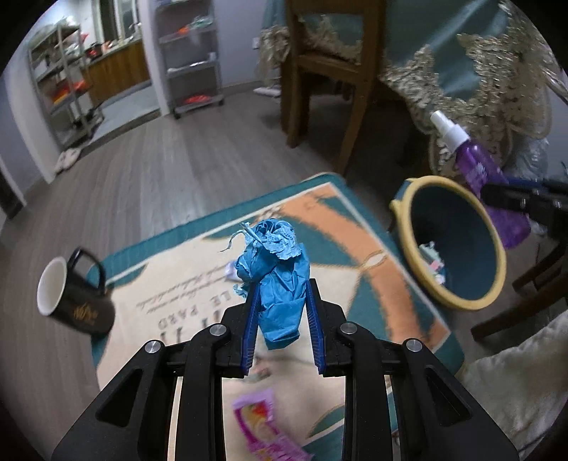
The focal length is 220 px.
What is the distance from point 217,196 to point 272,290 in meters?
0.652

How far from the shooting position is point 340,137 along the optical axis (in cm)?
93.4

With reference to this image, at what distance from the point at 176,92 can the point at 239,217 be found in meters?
1.322

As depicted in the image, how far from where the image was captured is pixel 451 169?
32.8 centimetres

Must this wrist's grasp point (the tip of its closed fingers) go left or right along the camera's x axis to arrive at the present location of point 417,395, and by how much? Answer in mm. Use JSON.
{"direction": "right", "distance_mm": 38}

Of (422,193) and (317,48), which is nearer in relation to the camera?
(422,193)

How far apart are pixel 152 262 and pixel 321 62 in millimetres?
660

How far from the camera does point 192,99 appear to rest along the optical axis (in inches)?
44.45

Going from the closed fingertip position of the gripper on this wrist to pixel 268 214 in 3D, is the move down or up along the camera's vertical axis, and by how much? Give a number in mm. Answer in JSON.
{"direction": "up", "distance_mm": 67}

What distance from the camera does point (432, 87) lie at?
0.277 metres

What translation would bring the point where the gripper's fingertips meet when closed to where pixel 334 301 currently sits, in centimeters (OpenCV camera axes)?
(6.5, 5.2, 14.0)

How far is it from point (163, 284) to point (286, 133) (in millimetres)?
863

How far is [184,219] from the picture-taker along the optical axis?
65.1cm

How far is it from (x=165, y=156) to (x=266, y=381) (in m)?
1.007

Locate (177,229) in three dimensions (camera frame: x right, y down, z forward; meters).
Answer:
(-0.177, -0.008, 0.331)

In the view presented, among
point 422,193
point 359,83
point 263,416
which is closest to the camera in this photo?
point 263,416

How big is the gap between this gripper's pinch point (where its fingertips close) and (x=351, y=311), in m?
0.169

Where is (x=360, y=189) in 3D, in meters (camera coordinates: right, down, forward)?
(0.266, -0.159, 0.726)

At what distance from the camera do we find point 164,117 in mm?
1175

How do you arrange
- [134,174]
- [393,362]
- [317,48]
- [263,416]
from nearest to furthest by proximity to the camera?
[393,362] → [263,416] → [317,48] → [134,174]

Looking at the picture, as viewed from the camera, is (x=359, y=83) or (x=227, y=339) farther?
(x=359, y=83)

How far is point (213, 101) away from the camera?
1.174m

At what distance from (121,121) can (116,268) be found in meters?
1.830

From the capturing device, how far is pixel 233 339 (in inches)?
2.92

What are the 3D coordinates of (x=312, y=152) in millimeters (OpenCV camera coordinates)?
(114, -335, 848)

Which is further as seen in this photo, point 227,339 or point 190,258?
point 190,258

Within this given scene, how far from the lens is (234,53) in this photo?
1.083 metres
